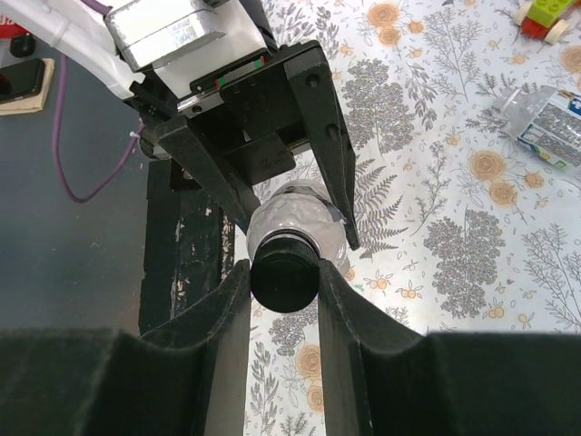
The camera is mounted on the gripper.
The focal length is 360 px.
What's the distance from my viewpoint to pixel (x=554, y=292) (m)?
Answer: That's 0.393 metres.
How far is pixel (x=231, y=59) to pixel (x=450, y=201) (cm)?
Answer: 34.7 centimetres
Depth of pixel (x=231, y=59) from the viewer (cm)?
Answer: About 19.4 centimetres from the camera.
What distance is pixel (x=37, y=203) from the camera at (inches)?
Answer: The camera is 24.0 inches from pixel (x=37, y=203).
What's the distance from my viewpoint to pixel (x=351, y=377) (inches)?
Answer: 2.2 inches.
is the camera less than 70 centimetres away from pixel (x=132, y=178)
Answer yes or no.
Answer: Yes.
